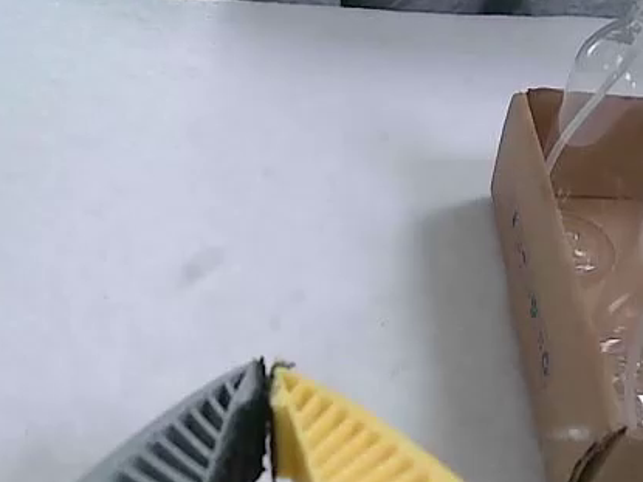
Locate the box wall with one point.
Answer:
(532,276)

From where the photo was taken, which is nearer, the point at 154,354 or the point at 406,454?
the point at 406,454

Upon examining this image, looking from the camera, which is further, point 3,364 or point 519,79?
point 519,79

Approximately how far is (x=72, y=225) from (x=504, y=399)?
0.736ft

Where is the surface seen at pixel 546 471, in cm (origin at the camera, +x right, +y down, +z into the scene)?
(8.2, 8.5, 25.9)

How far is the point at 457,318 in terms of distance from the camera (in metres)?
0.317

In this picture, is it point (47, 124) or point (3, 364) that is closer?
point (3, 364)

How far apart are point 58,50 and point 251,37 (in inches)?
5.14

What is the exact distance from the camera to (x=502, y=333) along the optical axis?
0.310 metres

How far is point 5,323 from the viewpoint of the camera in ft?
1.021

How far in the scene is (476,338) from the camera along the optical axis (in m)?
0.310

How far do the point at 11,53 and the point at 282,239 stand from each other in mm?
256

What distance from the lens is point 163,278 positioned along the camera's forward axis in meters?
0.330

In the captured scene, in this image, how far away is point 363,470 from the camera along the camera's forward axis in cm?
10.8

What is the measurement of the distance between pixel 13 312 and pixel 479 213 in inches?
9.16

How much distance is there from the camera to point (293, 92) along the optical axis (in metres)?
0.443

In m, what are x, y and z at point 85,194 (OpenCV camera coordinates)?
(-0.125, -0.025, 0.371)

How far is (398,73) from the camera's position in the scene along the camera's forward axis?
0.463 meters
